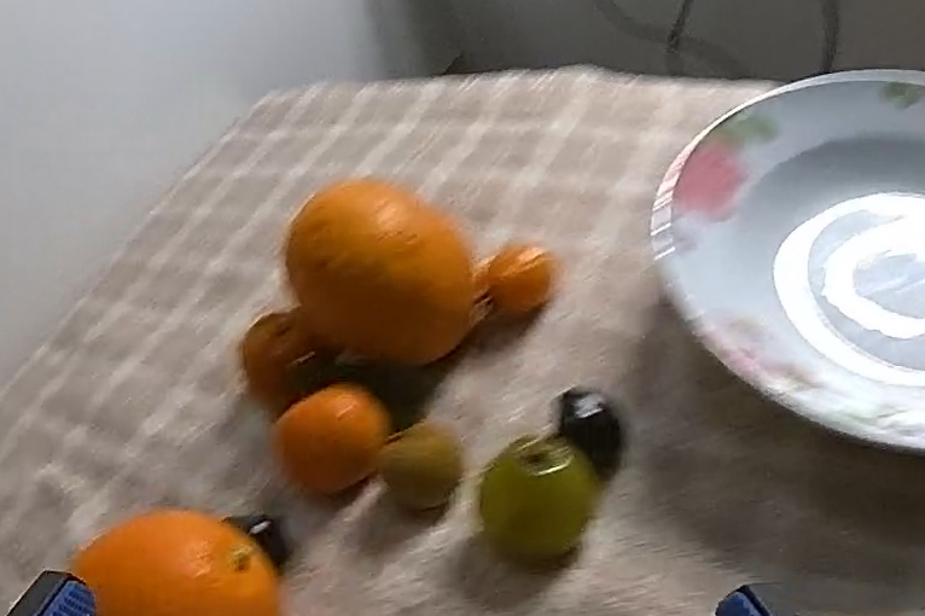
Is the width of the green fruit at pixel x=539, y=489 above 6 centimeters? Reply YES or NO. NO
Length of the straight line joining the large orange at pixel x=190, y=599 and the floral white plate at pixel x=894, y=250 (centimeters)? The large orange at pixel x=190, y=599 and the floral white plate at pixel x=894, y=250 are 25.2 centimeters apart.
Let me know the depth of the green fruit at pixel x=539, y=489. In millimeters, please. From the viewpoint of this photo, the green fruit at pixel x=539, y=489 is 194 millimeters away.
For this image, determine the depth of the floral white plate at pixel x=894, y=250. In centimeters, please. Measured from the camera, the floral white plate at pixel x=894, y=250 is 21.9 centimeters away.
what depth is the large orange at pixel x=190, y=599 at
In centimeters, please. From the lens, the large orange at pixel x=190, y=599 is about 17.8 centimeters away.
